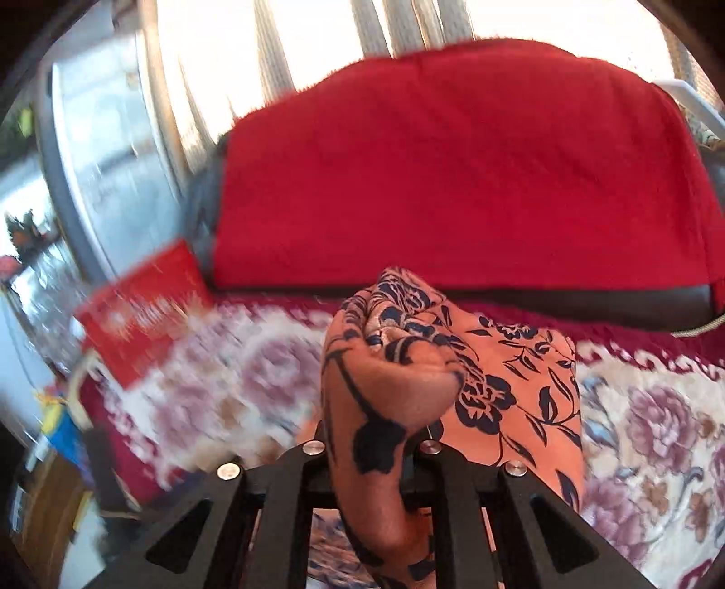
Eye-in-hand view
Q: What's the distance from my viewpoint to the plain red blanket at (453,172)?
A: Roughly 39.2 cm
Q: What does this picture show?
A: A black gripper is holding a bunched-up piece of orange cloth with dark flowers above a floral bed covering.
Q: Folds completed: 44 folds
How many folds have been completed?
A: 44 folds
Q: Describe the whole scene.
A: A black two-jawed gripper holds up an orange fabric with dark flowers in front of a bed spread with a pale cover patterned with purple flowers. A plain red cloth is draped over the dark headboard, with bright light coming through striped curtains behind it. On the left are a red printed item and some blurry clutter.
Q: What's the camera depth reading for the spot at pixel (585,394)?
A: Roughly 22.3 cm
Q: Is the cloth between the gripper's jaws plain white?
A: No, it is orange with a dark floral pattern.
